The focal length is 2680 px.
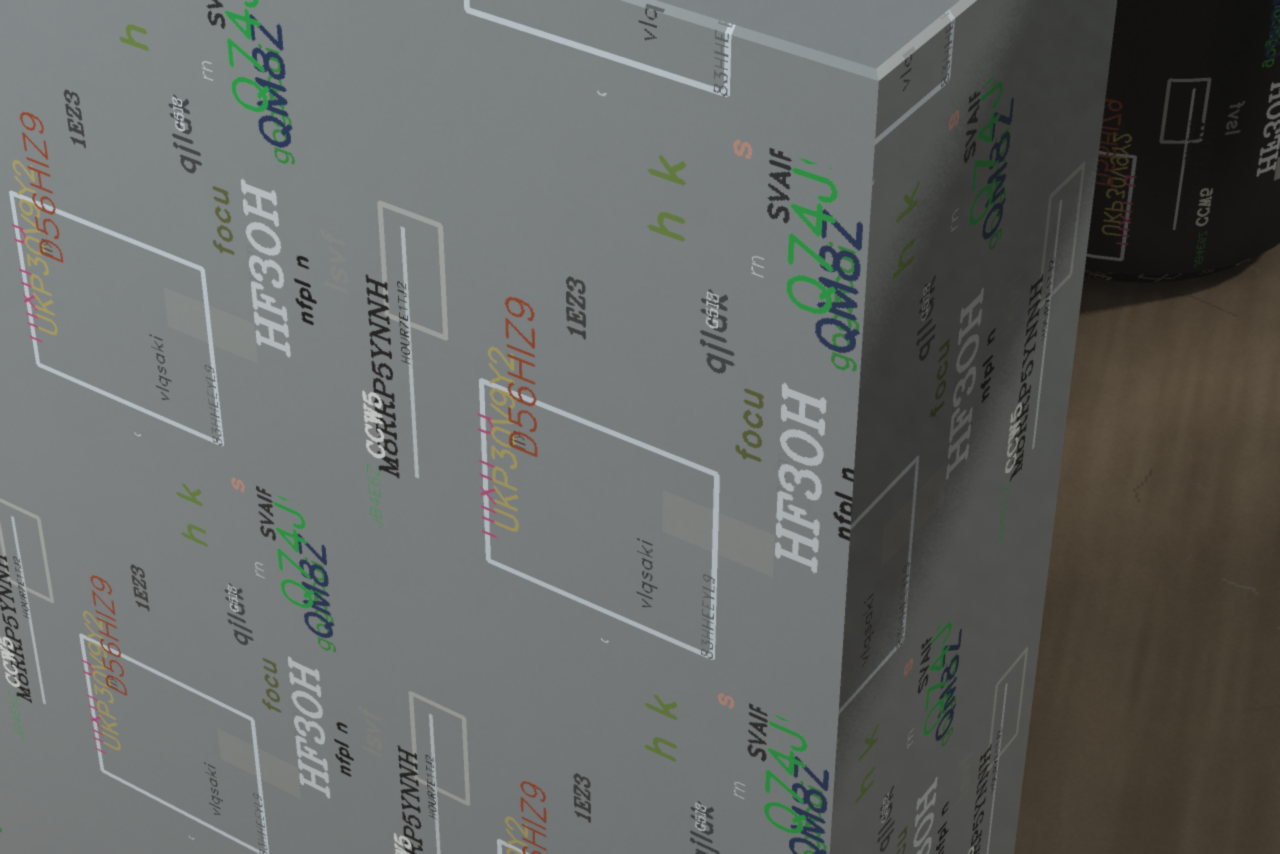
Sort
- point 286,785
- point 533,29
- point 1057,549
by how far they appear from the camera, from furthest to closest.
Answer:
point 1057,549 > point 286,785 > point 533,29

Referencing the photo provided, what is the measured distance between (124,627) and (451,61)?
0.440 ft

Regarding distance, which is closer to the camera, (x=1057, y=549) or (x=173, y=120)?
(x=173, y=120)

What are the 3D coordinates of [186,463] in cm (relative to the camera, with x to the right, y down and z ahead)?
(-6.3, 0.5, 37.3)

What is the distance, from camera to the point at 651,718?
34.3cm

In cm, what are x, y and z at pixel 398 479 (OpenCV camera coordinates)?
(-3.1, 0.7, 34.8)

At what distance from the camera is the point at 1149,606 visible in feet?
1.723

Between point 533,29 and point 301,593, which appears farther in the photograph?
point 301,593

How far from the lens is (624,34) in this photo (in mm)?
288

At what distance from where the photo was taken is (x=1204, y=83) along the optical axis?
1.906ft

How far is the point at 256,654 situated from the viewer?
0.387 metres

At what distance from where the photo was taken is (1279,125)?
0.596m

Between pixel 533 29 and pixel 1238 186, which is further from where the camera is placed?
pixel 1238 186

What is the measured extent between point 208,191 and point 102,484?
0.212ft

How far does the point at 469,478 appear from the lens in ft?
1.115

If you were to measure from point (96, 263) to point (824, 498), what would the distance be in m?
0.113

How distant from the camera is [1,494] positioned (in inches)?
15.90

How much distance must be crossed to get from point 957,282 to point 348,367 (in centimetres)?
8.2

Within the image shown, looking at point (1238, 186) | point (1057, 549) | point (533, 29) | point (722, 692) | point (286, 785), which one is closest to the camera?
point (533, 29)

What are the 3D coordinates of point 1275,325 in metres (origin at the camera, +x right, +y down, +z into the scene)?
(0.143, -0.023, 0.604)

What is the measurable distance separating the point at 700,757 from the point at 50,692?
0.131 meters

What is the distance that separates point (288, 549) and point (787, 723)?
80 millimetres

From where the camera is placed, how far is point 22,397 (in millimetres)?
388
